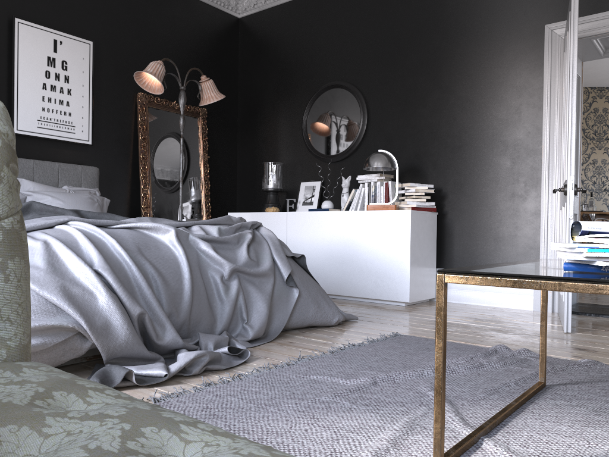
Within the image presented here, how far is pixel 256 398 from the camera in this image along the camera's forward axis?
2069 mm

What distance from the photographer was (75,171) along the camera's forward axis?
17.0 ft

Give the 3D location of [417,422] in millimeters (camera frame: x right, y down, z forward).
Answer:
(391, 637, 1829)

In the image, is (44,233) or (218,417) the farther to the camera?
(44,233)

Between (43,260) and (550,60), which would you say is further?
(550,60)

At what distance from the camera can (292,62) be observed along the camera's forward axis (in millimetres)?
6488

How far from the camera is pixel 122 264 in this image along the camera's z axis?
2659 mm

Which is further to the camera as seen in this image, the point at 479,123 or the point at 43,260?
the point at 479,123

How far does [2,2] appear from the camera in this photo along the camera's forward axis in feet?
15.6

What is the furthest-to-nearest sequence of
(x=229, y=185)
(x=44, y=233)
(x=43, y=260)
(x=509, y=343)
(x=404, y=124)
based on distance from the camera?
1. (x=229, y=185)
2. (x=404, y=124)
3. (x=509, y=343)
4. (x=44, y=233)
5. (x=43, y=260)

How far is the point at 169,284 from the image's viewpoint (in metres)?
2.81

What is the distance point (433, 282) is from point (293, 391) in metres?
3.28

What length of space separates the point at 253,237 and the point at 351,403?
5.97 ft

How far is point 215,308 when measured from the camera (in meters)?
3.06

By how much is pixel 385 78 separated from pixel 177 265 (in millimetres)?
3680

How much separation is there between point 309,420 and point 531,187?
12.1ft

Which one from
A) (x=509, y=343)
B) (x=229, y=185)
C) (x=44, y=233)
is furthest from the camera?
(x=229, y=185)

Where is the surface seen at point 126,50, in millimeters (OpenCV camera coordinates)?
(-1941, -2056, 5766)

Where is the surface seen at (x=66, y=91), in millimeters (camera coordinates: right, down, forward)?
(-2347, -1454, 5195)

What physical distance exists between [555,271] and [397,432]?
72cm

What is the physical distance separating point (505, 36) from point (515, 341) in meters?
3.01

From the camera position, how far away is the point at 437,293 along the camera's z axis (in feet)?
4.79

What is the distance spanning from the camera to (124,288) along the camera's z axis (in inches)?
97.5
